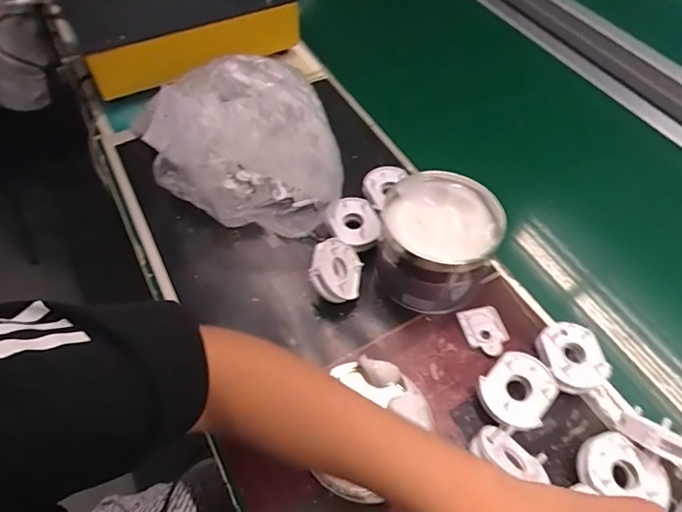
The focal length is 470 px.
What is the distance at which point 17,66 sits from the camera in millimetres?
999

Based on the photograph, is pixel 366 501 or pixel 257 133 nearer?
pixel 366 501

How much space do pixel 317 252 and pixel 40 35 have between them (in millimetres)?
819

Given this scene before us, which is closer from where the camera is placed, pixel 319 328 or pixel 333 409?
pixel 333 409

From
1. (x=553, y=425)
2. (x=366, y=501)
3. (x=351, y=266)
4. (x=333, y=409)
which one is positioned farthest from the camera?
(x=351, y=266)

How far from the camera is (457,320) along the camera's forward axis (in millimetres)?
543

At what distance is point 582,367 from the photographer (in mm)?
480

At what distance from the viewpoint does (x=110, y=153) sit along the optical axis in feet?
2.309

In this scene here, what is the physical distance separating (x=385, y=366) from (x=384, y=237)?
0.145m

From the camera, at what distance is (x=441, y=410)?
19.00 inches

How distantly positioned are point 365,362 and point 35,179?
4.383 feet

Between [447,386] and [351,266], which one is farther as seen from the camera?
[351,266]

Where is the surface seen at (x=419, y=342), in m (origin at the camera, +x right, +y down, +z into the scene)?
(0.087, 0.096, 0.525)

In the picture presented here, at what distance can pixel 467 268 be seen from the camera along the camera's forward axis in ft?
1.563

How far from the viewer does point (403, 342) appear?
1.727ft

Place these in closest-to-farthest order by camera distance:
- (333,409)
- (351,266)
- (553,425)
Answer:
(333,409) → (553,425) → (351,266)

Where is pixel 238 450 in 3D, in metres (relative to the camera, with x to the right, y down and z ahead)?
(-0.096, 0.182, 0.442)

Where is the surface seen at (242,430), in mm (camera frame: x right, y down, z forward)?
(-71, 125, 341)

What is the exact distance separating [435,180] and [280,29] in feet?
1.400

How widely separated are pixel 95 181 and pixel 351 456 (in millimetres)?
1316

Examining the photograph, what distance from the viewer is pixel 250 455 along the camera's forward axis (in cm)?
44.3

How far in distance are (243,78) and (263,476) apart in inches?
18.36

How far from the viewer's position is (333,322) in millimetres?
545
